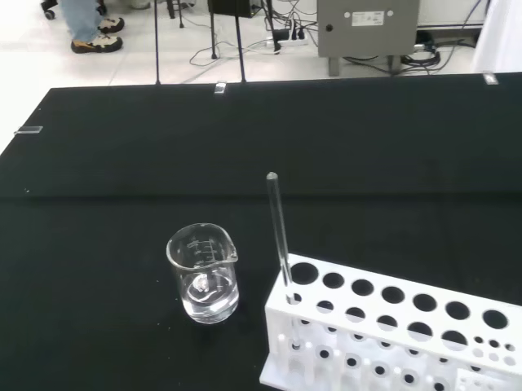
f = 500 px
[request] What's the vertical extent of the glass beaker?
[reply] 9.8cm
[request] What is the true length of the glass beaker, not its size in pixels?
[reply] 11.5cm
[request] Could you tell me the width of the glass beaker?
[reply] 6.1cm
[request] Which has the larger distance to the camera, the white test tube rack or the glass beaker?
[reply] the glass beaker
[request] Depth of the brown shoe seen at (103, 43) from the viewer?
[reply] 275.2cm
